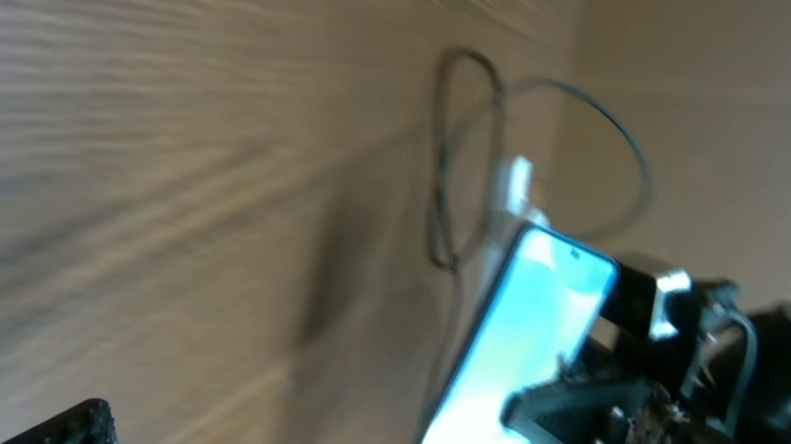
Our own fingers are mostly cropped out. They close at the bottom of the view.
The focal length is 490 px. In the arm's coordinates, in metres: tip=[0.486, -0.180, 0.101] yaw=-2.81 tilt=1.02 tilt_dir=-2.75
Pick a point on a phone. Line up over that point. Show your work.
Phone: at (553, 282)
Spot straight below the gripper: (46, 285)
Offset right in the image: about 0.189 m
Offset up in the image: about -0.046 m
Image right, in the arm's axes = (cos(yaw), sin(yaw)) = (cos(-2.81), sin(-2.81)) = (-0.946, -0.326)
Image up, in the arm's axes = (-sin(yaw), cos(yaw)) = (0.326, -0.946)
Move = offset right * image right + offset up * image up = 0.189 * (-0.946, -0.326) + (-0.046) * (0.326, -0.946) = (-0.194, -0.018) m
New position = tip + move = (0.486, -0.180) + (-0.194, -0.018) = (0.292, -0.198) m
Length of the move = sqrt((-0.194)^2 + (-0.018)^2) = 0.195 m
Lined up to begin with (within 0.02 m)? 0.195 >= 0.02, so no
